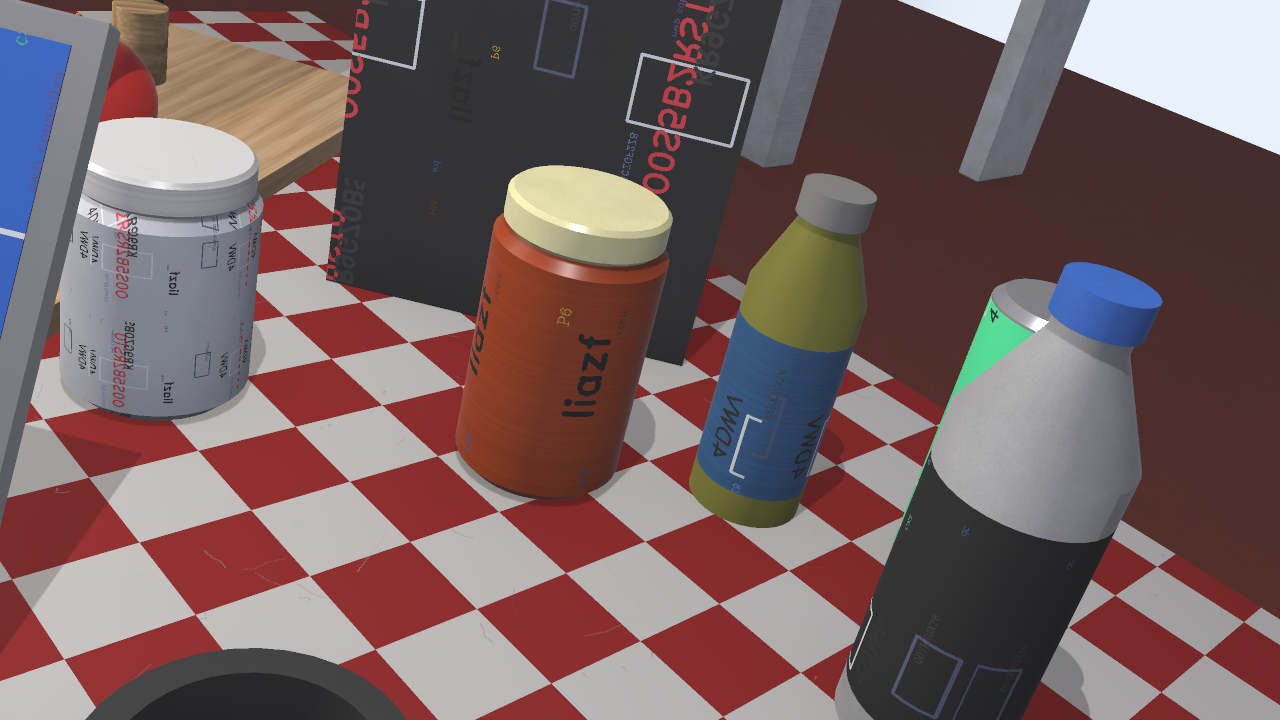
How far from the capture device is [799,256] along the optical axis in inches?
19.70

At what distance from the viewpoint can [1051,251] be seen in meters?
2.946

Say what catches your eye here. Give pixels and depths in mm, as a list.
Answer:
- jar [562, 330]: 486 mm

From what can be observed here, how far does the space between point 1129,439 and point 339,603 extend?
0.274 meters

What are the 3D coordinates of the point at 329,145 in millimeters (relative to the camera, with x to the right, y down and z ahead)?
(-198, -137, 798)

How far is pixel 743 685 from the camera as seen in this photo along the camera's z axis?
0.460m

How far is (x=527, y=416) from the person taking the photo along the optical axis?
506 millimetres

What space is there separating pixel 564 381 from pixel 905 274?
2.198 m

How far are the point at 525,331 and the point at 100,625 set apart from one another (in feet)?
0.601

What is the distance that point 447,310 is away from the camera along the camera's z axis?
2.170 ft

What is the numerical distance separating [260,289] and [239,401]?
0.107 metres

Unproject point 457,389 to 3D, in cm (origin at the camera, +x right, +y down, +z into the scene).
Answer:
(-8.7, 1.4, 59.5)

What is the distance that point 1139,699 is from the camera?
19.87 inches

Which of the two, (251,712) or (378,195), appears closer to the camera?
(251,712)

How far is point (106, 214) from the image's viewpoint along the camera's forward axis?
0.473 meters

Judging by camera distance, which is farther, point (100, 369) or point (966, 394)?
point (100, 369)

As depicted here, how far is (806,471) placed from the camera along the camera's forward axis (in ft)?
1.794

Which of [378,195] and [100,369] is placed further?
[378,195]
